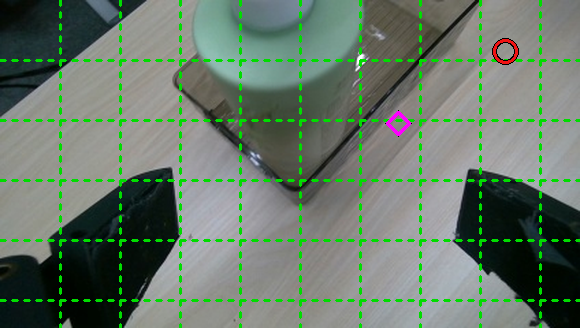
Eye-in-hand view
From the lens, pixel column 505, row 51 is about 31.9 cm away.
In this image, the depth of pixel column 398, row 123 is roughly 30.8 cm.
